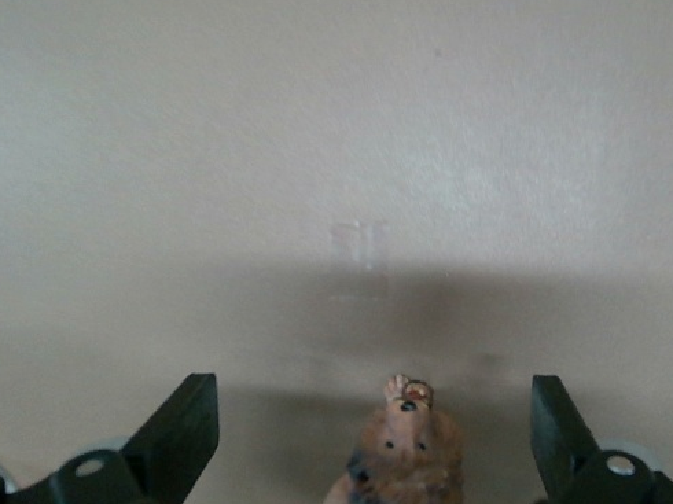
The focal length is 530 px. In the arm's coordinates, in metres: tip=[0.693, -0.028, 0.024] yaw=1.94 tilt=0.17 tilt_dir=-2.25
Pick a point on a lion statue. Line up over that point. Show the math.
Lion statue: pixel (409, 453)
Where the gripper would land: (391, 355)
Gap right in the image ≈ 0.013 m
Gap up in the image ≈ -0.010 m
Image right, in the arm's axes = (cos(yaw), sin(yaw)) = (cos(1.94), sin(1.94)) = (-0.361, 0.933)
Image up, in the arm's axes = (-sin(yaw), cos(yaw)) = (-0.933, -0.361)
Move = gap right × image right + gap up × image up = 0.013 × (-0.361, 0.933) + (-0.010) × (-0.933, -0.361) = (0.005, 0.016) m
Goal = tip + move = (0.693, -0.028) + (0.005, 0.016) = (0.698, -0.012) m
Length of the move = √(0.005² + 0.016²) = 0.017 m
Already lined up (within 0.02 m)? 0.017 < 0.02, so yes
